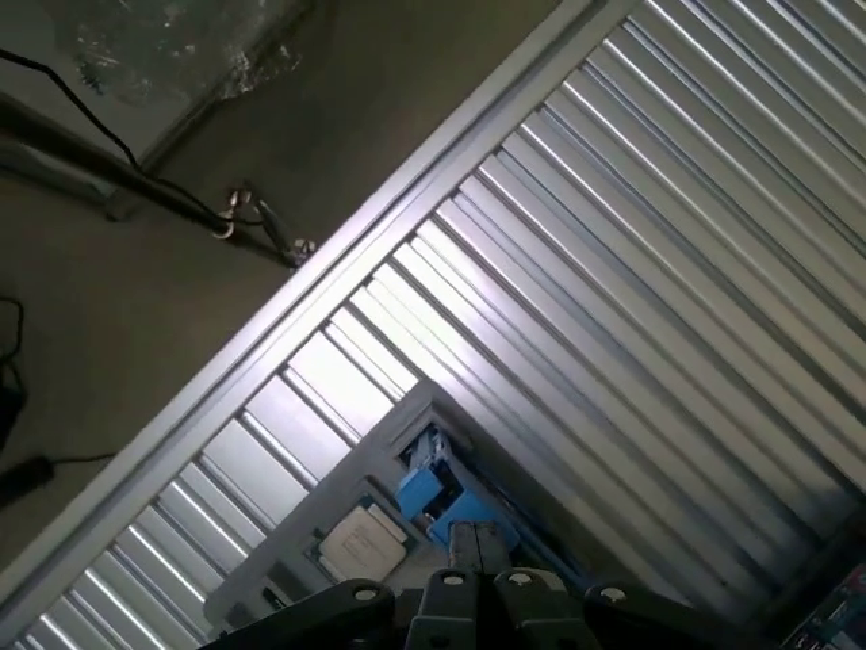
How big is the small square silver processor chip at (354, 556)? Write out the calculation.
Physical size: about 4.9 cm
Opposite edges: (334, 577), (392, 520)
Apparent size = sqrt((392 - 334)^2 + (577 - 520)^2) = 81 px
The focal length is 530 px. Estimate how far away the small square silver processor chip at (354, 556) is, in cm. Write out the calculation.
Distance from the camera = focal length * physical size / apparent size = 530 * 4.9 / 81 = 32.1 cm
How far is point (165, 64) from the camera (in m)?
1.049
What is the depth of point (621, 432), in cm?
33.8
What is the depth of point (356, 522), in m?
0.320
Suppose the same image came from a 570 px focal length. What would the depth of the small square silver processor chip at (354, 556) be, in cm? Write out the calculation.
Distance from the camera = focal length * physical size / apparent size = 570 * 4.9 / 81 = 34.5 cm
